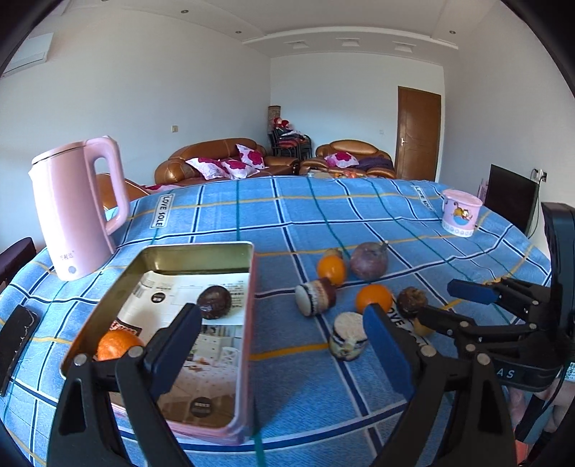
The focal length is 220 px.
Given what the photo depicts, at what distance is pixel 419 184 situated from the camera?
51.7 centimetres

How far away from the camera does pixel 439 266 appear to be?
26.9 cm

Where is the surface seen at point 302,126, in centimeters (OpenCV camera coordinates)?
(43.3, -238.2, 394.2)

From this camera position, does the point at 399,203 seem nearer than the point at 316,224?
No

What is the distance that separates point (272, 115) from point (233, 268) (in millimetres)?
4649

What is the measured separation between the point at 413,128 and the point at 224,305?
4.525m

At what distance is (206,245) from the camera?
24.8 centimetres

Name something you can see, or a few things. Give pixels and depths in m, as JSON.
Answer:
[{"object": "pink tin", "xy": [248, 323], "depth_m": 0.154}, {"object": "dark round fruit", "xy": [215, 302], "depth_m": 0.195}]

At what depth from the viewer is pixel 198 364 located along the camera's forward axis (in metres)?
0.157

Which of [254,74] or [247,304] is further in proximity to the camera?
[254,74]

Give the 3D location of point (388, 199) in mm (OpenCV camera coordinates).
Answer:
(244, -105, 452)

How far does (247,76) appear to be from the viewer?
3.072 m

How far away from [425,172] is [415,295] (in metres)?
4.461

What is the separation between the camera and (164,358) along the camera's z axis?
65 mm

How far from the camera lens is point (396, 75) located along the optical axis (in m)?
2.768

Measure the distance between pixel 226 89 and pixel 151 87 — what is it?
1422 mm

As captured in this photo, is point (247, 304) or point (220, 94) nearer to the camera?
point (247, 304)

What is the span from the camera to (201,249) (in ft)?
0.822
